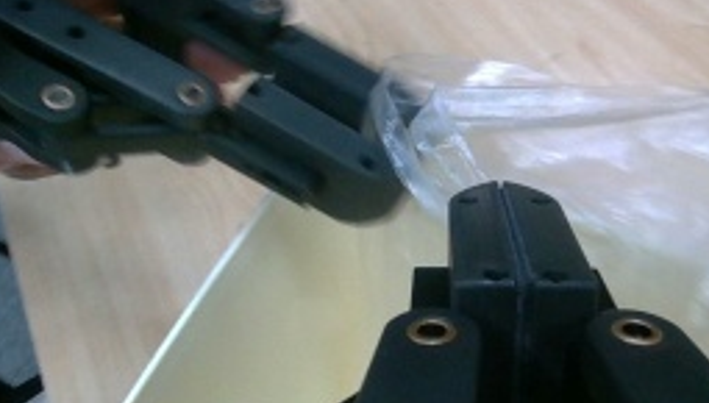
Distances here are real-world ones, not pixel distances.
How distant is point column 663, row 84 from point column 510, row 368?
~11.5 inches

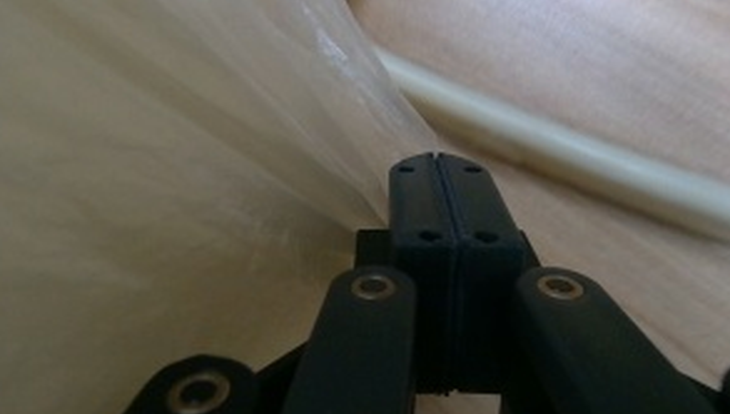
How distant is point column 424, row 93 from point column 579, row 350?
~4.0 inches

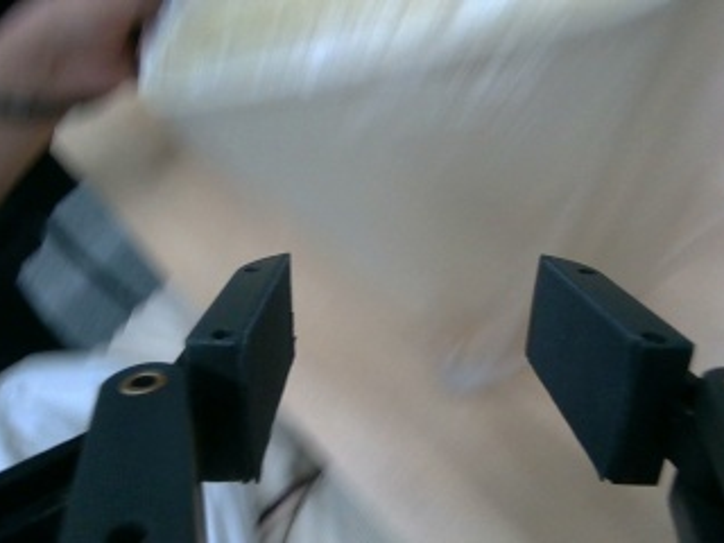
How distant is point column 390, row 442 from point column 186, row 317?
~8.3 inches

